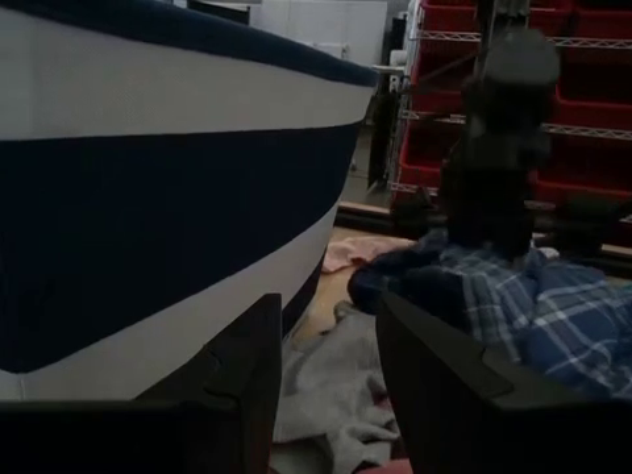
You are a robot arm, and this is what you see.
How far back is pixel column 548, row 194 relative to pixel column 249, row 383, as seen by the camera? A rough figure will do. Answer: 192cm
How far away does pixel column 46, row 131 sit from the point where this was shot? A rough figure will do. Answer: 9cm
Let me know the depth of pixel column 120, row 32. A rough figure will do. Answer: 10cm
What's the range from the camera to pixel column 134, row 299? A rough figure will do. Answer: 13cm
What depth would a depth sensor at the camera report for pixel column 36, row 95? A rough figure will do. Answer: 9cm
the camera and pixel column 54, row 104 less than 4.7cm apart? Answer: no
